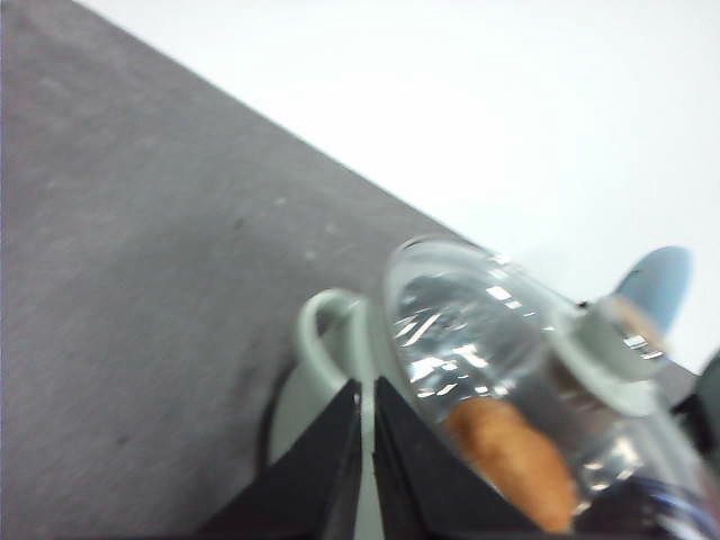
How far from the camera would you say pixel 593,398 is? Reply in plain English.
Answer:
The estimated depth of pixel 593,398 from the camera is 25.9 cm.
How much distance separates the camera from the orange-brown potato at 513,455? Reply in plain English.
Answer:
The range from the camera to the orange-brown potato at 513,455 is 29.7 cm.
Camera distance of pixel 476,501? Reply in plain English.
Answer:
From where the picture was taken, pixel 476,501 is about 7.5 cm away.
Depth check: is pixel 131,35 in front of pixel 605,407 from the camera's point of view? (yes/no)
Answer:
no
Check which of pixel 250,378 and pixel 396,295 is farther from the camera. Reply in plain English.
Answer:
Out of pixel 250,378 and pixel 396,295, the one further from the camera is pixel 250,378.
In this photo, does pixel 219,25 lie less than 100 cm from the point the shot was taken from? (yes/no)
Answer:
yes
